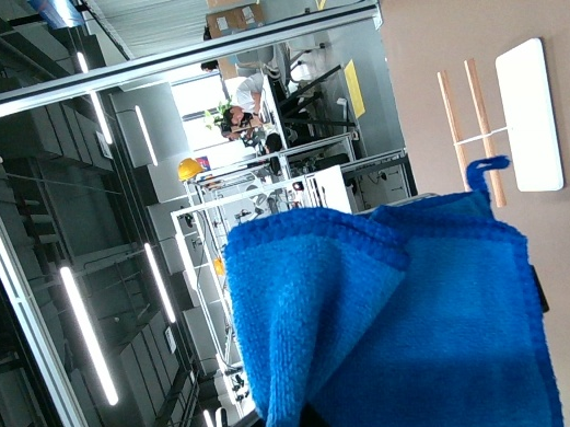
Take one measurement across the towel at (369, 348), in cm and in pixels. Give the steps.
Real span ≈ 10.8 cm
Endpoints: (247, 377), (541, 309)
Span in pixels = √((541 − 247)² + (377 − 309)²) = 302 px
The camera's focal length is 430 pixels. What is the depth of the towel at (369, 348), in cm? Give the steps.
Distance from the camera = focal length × real span ÷ span in pixels = 430 × 10.8 ÷ 302 = 15.4 cm
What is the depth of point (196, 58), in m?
1.137
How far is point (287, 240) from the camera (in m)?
0.136
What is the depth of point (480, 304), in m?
0.154
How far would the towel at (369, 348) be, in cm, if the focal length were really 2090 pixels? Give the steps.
Distance from the camera = focal length × real span ÷ span in pixels = 2090 × 10.8 ÷ 302 = 74.7 cm
